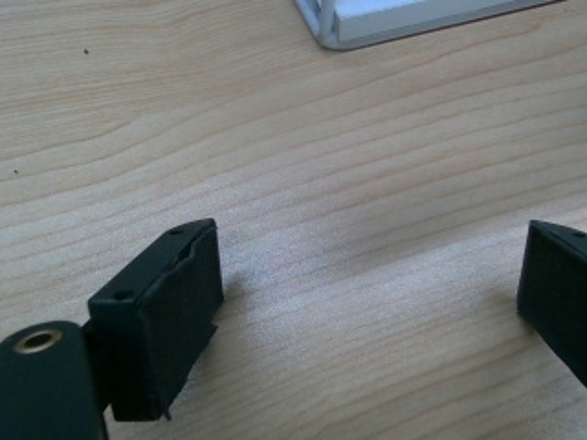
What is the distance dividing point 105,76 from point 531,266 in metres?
0.151

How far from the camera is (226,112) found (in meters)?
0.138

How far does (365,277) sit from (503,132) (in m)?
0.069

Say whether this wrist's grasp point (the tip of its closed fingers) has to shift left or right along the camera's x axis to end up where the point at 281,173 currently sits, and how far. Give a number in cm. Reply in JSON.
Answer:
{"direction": "left", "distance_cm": 2.4}

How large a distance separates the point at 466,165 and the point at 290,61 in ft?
0.244

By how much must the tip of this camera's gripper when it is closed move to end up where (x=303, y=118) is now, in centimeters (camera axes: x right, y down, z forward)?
(-1.7, -4.2, 2.2)

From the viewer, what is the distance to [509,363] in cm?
9.2

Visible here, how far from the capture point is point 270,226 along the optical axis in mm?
115

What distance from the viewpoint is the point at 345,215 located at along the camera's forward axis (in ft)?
0.378

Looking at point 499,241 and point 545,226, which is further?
point 499,241

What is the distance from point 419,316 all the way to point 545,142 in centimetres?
7.4

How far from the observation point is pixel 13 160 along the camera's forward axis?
134 mm

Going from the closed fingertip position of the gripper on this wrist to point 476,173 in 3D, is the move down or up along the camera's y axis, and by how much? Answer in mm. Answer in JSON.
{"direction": "up", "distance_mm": 22}

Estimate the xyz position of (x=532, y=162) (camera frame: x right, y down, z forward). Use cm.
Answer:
(7.5, -1.8, 11.9)

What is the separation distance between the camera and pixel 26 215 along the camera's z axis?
12.4 cm

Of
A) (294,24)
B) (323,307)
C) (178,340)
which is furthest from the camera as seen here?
(294,24)

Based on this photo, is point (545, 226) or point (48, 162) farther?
point (48, 162)

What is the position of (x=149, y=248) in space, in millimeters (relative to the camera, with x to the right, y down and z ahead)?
(-27, 5, 78)

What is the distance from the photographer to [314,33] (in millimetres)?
149

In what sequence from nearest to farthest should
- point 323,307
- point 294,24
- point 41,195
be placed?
1. point 323,307
2. point 41,195
3. point 294,24

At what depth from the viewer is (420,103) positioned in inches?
5.26

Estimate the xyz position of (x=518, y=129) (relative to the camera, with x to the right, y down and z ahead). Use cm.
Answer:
(7.5, -3.0, 12.5)

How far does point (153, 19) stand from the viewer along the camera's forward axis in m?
0.165

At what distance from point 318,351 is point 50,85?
0.133 metres

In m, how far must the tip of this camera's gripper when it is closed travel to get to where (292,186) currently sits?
0.029

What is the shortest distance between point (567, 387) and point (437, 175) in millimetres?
65

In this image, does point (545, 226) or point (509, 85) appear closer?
point (545, 226)
